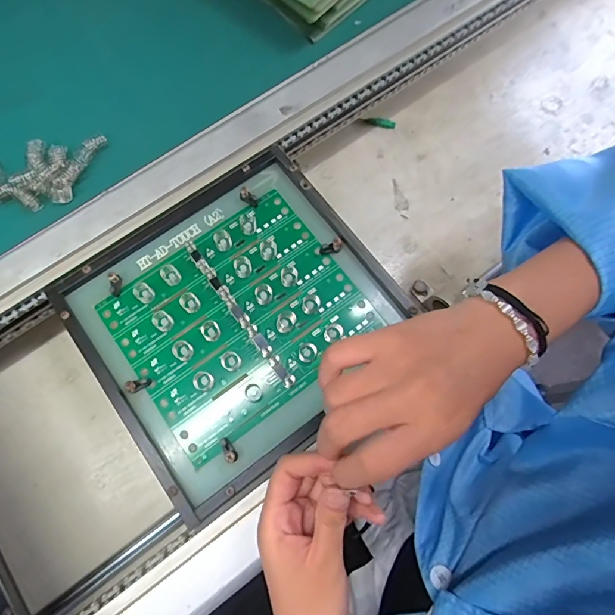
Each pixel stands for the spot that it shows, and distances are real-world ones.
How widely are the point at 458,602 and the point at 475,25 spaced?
55.5cm

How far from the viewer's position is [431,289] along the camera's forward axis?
49.2 centimetres

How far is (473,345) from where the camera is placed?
258mm

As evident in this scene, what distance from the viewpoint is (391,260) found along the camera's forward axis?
502mm

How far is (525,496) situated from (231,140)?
39.7 centimetres

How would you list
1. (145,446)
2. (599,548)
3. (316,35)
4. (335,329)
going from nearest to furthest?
1. (599,548)
2. (145,446)
3. (335,329)
4. (316,35)

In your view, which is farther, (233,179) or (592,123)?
(592,123)

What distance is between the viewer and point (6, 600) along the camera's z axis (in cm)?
29.0

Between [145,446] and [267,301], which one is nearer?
[145,446]

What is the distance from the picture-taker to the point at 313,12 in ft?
1.322

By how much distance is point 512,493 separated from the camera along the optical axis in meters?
0.380

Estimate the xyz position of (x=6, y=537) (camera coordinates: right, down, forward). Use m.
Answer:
(-0.287, 0.220, 0.390)

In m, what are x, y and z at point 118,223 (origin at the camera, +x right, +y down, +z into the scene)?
(-0.171, -0.076, 0.370)

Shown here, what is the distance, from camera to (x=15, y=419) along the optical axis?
16.64 inches

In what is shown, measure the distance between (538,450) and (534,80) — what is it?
0.469 m

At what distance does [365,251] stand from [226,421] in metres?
0.186

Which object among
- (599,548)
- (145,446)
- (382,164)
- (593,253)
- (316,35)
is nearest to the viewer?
(599,548)

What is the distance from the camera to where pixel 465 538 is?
416mm

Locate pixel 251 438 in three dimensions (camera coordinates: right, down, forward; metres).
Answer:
(-0.045, 0.104, 0.342)

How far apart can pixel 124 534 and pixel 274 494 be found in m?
0.217

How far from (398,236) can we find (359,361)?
0.971 ft

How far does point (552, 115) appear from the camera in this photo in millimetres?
570

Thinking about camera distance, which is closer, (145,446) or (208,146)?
(145,446)
